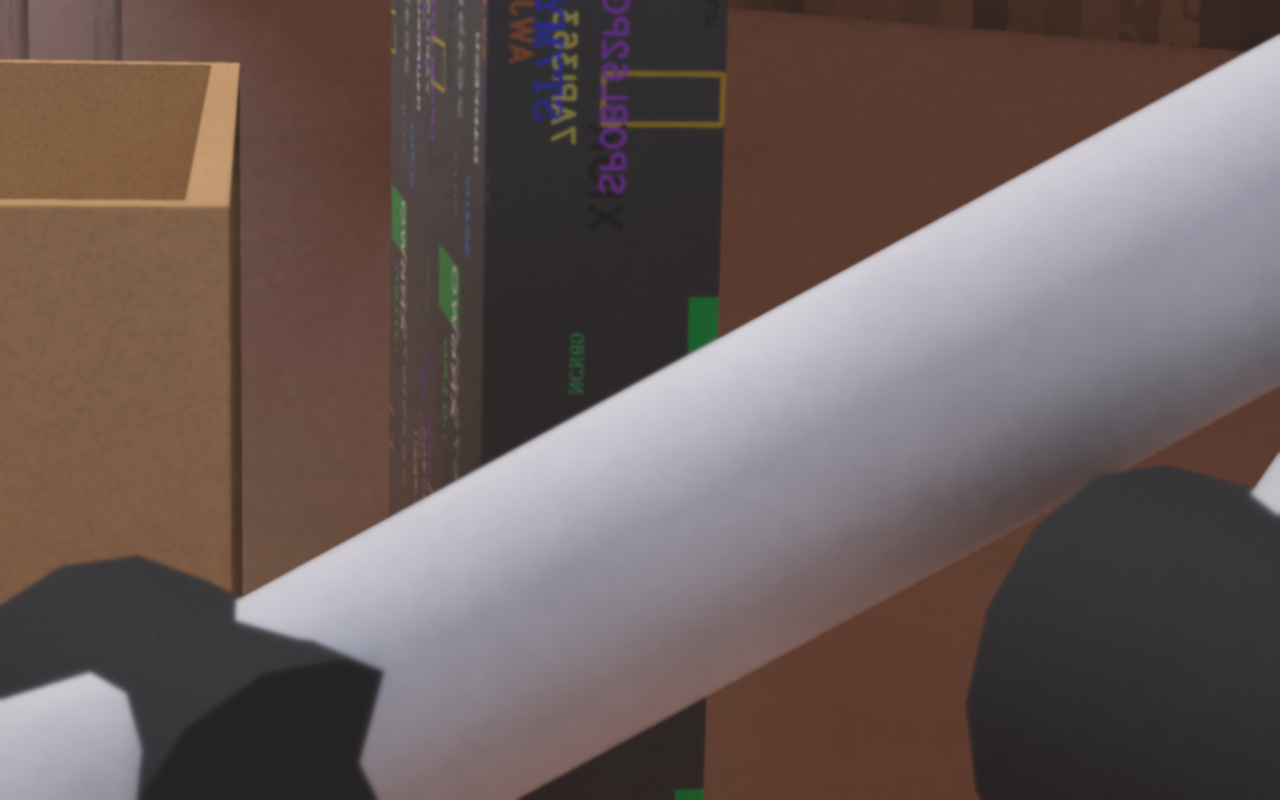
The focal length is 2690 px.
> Give me the range from the camera to the spot at pixel (717, 743). [centimetres]
86.7 centimetres or so.
> Give me the range from the camera to the spot at pixel (991, 701). [centimetres]
33.9 centimetres or so.
> Give me the range from the camera to the spot at pixel (665, 297). [centimetres]
56.6 centimetres or so.
> Give me the range from the camera to the spot at pixel (431, 493). [centimetres]
65.6 centimetres or so.
> Give me the range from the camera to the spot at pixel (260, 489). [centimetres]
118.6 centimetres or so.
> Give me the range from the camera to the spot at pixel (504, 537). [centimetres]
36.1 centimetres or so.
